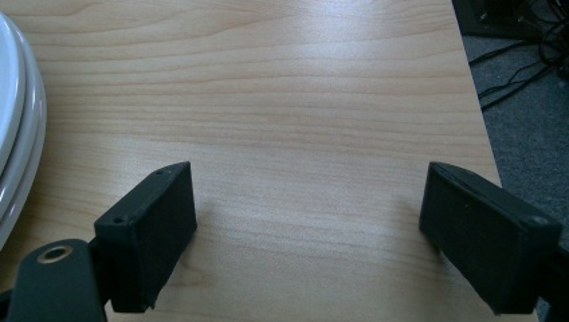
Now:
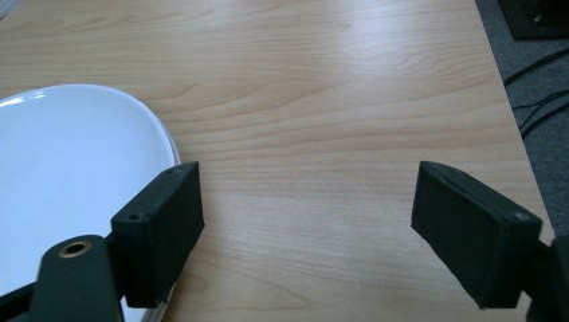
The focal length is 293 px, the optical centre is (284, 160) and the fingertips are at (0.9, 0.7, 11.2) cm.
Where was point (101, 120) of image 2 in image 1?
out of view
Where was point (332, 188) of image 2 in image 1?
[255, 134]
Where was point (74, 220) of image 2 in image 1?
out of view
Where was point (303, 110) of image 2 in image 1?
[231, 43]
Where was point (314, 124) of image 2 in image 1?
[242, 59]
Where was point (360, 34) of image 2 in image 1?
out of view
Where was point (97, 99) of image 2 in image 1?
out of view
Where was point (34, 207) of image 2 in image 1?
out of view
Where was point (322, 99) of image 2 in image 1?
[256, 33]
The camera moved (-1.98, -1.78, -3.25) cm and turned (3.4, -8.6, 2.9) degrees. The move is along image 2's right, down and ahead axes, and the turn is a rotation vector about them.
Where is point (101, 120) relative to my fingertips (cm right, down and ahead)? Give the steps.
Match in image 1: out of view, so can't triangulate
Estimated depth ≈ 18.3 cm
Right of the camera = (x - centre x) · depth / focal length = (101 - 284) · 18.3 / 293 = -11.4 cm
Down from the camera = (y - centre y) · depth / focal length = (120 - 160) · 18.3 / 293 = -2.5 cm
From the fingertips = (right, down, depth) - fingertips = (-11.4, -2.5, 18.3) - (0.9, 0.7, 11.2) = (-12.3, -3.2, 7.1) cm
Between the fingers? no
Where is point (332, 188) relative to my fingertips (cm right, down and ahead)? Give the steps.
Match in image 1: (255, 134)
Lens distortion: small
Without the rotation = (255, 134) rotated by (-3.4, 8.6, -2.9) degrees = (298, 152)
Parallax in y = 152 - 188 = -36 px
Pixels from centre = 152 - 160 = -8 px
Depth = (focal length · move down - pixels from centre · move ahead) / parallax = (293 · (-1.78) - (-8) · (-3.25)) / (-36) = (-521.54 - 26) / (-36) = -547.54 / (-36) = 15.2 cm
Right of the camera = (x - centre x) · depth / focal length = (332 - 284) · 15.2 / 293 = 2.5 cm
Down from the camera = (y - centre y) · depth / focal length = (188 - 160) · 15.2 / 293 = 1.5 cm
From the fingertips = (right, down, depth) - fingertips = (2.5, 1.5, 15.2) - (0.9, 0.7, 11.2) = (1.6, 0.8, 4.0) cm
Between the fingers? no
